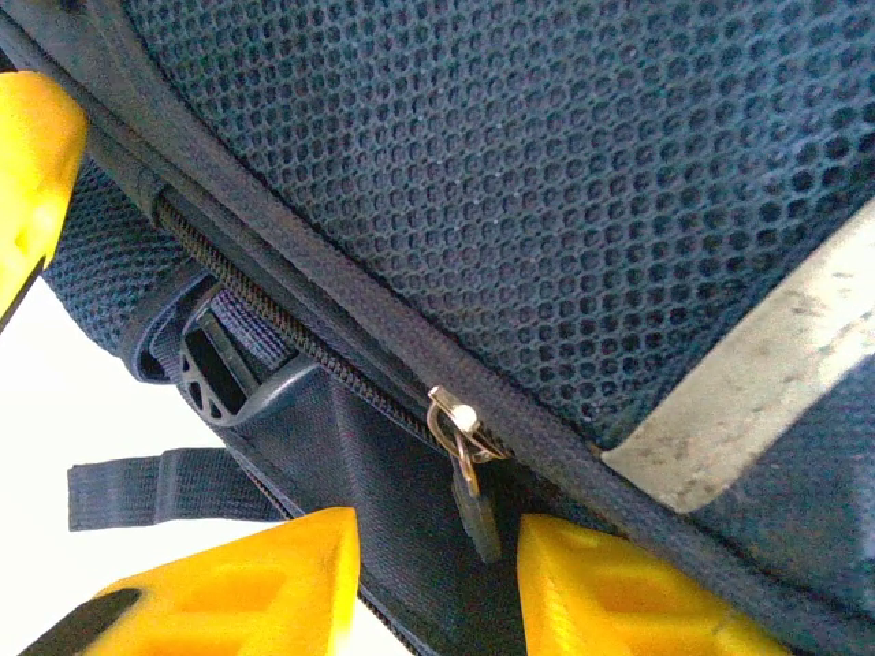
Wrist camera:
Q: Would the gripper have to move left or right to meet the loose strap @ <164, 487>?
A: left
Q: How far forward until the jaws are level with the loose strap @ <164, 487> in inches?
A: roughly 3.0 inches
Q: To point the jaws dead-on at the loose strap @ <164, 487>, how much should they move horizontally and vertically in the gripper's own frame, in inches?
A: left: 3.8 inches, down: 2.2 inches
